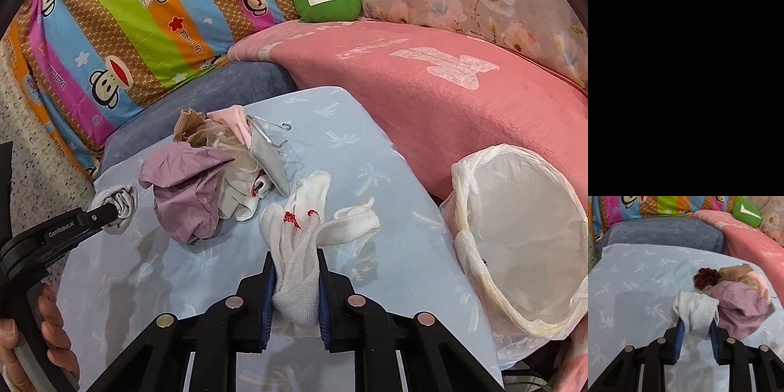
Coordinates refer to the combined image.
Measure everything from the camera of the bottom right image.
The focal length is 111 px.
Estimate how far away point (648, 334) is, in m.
0.179
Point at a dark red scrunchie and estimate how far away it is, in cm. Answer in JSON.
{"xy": [707, 279], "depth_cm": 26.7}
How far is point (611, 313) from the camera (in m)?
0.182
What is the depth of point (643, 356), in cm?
6.2
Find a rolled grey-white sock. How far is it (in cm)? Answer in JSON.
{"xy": [696, 310], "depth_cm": 11.0}
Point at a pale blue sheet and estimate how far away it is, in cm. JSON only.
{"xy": [622, 299], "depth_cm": 21.1}
